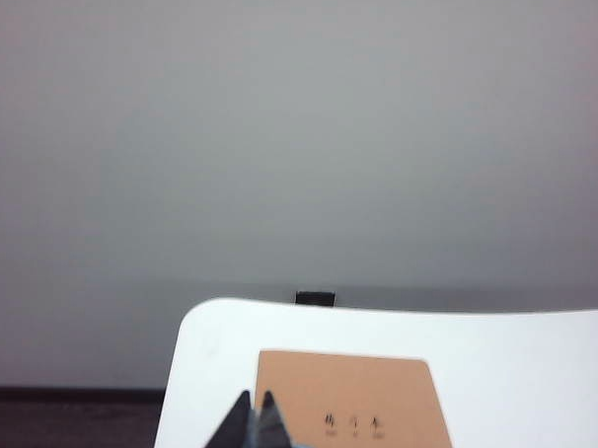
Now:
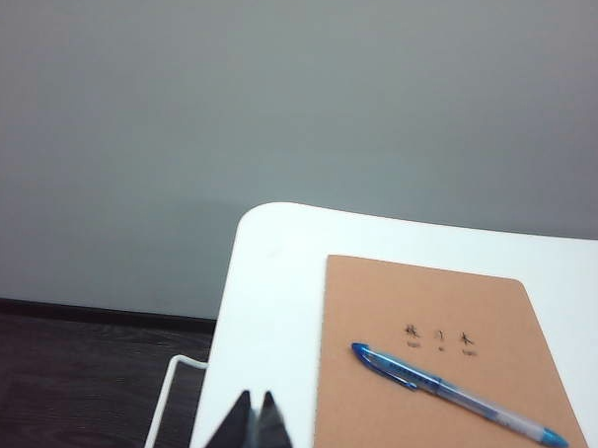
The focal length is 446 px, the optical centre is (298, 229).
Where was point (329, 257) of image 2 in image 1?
[260, 352]
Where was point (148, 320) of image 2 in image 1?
[107, 396]
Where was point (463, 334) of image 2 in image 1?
[374, 418]
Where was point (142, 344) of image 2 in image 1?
[102, 422]
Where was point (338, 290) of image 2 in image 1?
[268, 385]
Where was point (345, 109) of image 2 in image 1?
[283, 192]
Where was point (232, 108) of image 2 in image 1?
[179, 196]
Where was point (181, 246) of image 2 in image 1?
[137, 322]
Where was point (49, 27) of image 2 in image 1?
[2, 135]
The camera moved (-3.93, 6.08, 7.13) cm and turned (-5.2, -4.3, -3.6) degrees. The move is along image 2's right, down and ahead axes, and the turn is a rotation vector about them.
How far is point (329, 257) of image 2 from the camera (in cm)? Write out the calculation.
Same point in image 1: (260, 352)
Lens distortion: small
With the camera's turn undone = (260, 352) rotated by (5.2, 4.3, 3.6) degrees = (288, 307)
Disparity in y = 307 − 257 = 50 px
Pixels from centre = 307 − 229 = 78 px
Depth = (focal length × move down − pixels from centre × move ahead) / disparity = (446 × 6.08 − 78 × 7.13) / 50 = (2711.68 − 556.14) / 50 = 2155.54 / 50 = 43.1 cm
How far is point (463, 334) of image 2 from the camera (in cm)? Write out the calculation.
Same point in image 1: (374, 418)
Lens distortion: small
With the camera's turn undone = (374, 418) rotated by (5.2, 4.3, 3.6) degrees = (395, 380)
Disparity in x = 395 − 463 = -68 px
Pixels from centre = 395 − 298 = 97 px
Depth = (focal length × move right − pixels from centre × move ahead) / disparity = (446 × (-3.93) − 97 × 7.13) / (-68) = (-1752.78 − 691.61) / (-68) = -2444.39 / (-68) = 35.9 cm
